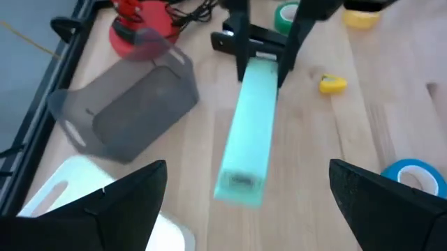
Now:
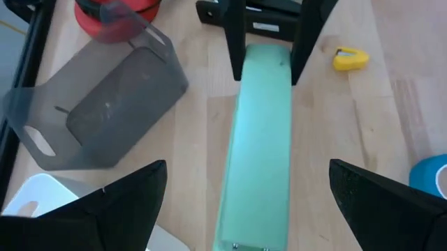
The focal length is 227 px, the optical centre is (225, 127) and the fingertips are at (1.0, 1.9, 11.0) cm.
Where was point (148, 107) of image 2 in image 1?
[162, 115]
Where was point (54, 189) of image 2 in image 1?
[85, 170]
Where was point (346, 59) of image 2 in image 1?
[329, 83]
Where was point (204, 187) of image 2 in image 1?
[208, 187]
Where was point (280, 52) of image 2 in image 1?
[272, 65]
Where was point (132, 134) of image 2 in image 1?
[149, 135]
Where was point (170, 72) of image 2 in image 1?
[184, 87]
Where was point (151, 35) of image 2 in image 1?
[173, 55]
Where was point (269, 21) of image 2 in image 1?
[269, 50]
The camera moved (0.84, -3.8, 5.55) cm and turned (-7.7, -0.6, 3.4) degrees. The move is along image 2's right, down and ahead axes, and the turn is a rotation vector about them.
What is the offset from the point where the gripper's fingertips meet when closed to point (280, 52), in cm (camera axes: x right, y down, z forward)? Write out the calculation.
Match in image 1: (272, 65)
Lens distortion: small
With the camera's turn undone = (272, 65) rotated by (7.7, 0.6, -3.4) degrees = (272, 28)
Parallax in y = 28 - 52 = -24 px
Pixels from centre = 28 - 127 = -99 px
Depth = (focal length × move down - pixels from centre × move ahead) / parallax = (227 × (-3.8) - (-99) × 5.55) / (-24) = (-862.6 - (-549.45)) / (-24) = -313.15 / (-24) = 13.0 cm
Right of the camera = (x - centre x) × depth / focal length = (280 - 225) × 13.0 / 227 = 3.1 cm
Down from the camera = (y - centre y) × depth / focal length = (52 - 127) × 13.0 / 227 = -4.3 cm
From the fingertips = (right, down, depth) - fingertips = (3.1, -4.3, 13.0) - (1.0, 1.9, 11.0) = (2.1, -6.2, 2.0) cm
Would the fingertips close on that exact spot? no
